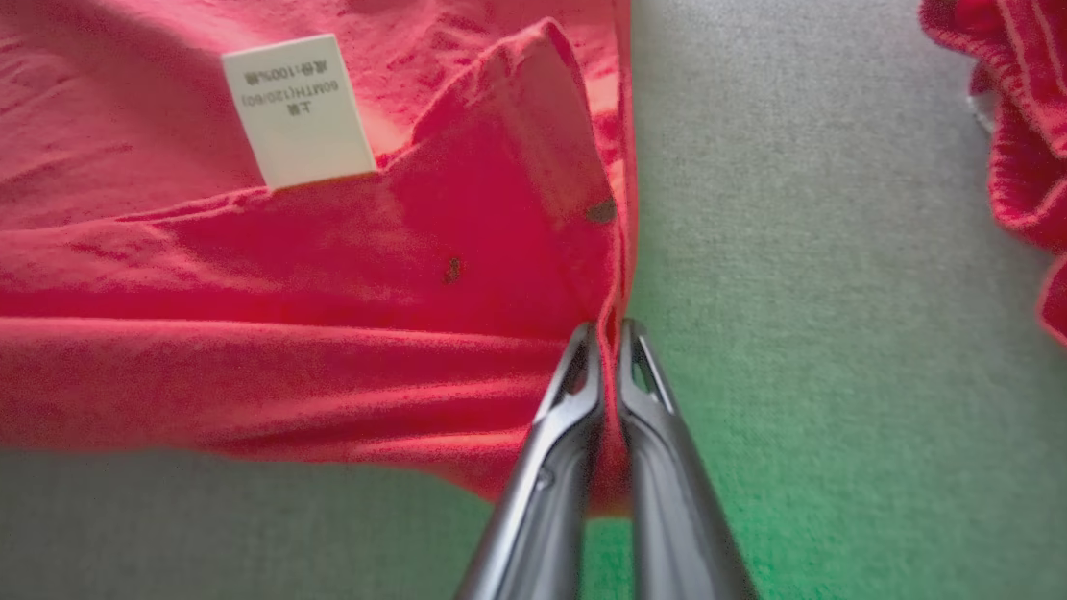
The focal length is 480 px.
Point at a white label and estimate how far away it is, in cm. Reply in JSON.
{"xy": [326, 123], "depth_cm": 12.5}
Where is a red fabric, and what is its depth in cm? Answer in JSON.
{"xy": [329, 320], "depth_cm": 12.6}
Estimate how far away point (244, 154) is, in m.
0.150
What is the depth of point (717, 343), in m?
0.132
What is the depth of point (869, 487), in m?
0.117
